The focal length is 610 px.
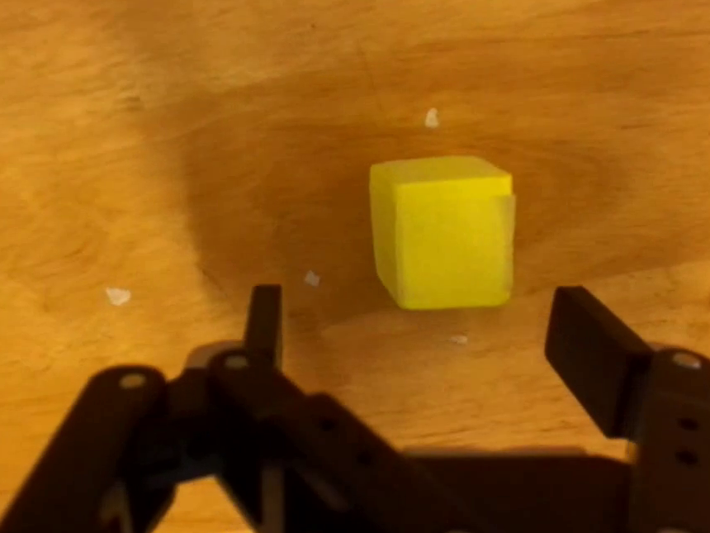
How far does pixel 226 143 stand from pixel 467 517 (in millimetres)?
130

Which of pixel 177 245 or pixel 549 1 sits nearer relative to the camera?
pixel 549 1

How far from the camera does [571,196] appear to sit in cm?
17.9

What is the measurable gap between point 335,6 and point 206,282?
8.9 cm

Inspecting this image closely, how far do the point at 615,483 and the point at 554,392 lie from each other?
0.11 m

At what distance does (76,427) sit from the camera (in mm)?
95

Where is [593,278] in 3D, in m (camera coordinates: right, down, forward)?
(0.071, 0.004, 0.188)

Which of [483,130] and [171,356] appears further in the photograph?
[171,356]

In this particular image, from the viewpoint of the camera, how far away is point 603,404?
141mm

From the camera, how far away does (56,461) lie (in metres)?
0.09

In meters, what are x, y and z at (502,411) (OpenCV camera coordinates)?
(0.048, 0.048, 0.204)

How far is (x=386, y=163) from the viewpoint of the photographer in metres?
0.17

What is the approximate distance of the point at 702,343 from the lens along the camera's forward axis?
194 mm

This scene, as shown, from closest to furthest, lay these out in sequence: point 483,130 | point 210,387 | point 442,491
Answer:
1. point 442,491
2. point 210,387
3. point 483,130

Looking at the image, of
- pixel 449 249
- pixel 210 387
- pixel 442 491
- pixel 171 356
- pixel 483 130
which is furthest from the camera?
pixel 171 356

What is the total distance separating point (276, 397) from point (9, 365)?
14.3cm

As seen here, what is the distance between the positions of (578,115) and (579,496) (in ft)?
0.38

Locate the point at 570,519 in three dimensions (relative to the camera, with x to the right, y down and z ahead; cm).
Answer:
(2.9, 3.5, 8.5)

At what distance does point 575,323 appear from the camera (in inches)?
6.15

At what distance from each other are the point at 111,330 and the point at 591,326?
0.14m

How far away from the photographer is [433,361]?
0.20 metres

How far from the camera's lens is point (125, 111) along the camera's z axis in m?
0.17

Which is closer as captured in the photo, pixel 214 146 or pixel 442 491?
pixel 442 491
